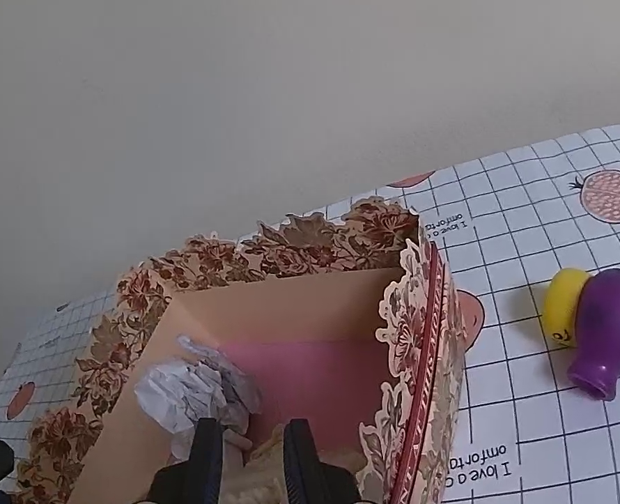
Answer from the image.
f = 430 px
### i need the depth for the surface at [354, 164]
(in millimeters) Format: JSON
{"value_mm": 464}

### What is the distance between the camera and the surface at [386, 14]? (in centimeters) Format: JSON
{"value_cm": 36.2}

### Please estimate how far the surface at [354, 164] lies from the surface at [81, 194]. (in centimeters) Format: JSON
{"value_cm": 32.8}

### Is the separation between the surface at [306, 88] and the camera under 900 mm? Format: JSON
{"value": true}

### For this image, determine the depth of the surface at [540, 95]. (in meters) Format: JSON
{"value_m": 0.399}

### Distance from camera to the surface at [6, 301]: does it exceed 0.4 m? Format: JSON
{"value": true}

